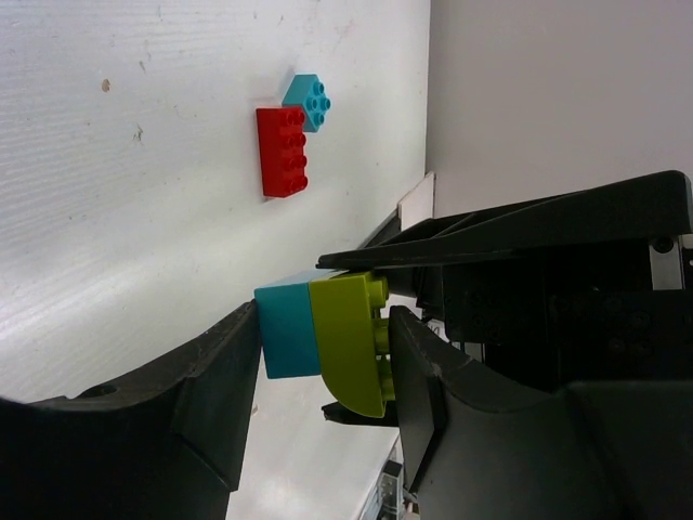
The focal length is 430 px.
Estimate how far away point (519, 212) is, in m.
0.15
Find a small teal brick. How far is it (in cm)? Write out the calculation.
Pixel: (306, 91)
Opposite edges: (293, 82), (324, 120)
Span in the image = sqrt((324 - 293)**2 + (120 - 82)**2) = 49 px
Actual span ~ 3.8 cm
Distance = focal length * actual span / span in the image = 430 * 3.8 / 49 = 33.3 cm
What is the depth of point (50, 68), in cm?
17.5
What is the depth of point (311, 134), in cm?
37.3
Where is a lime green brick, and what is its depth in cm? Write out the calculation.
Pixel: (348, 302)
Opposite edges: (346, 274), (364, 415)
Span in the image = sqrt((364 - 346)**2 + (415 - 274)**2) = 142 px
Actual span ~ 4.8 cm
Distance = focal length * actual span / span in the image = 430 * 4.8 / 142 = 14.5 cm
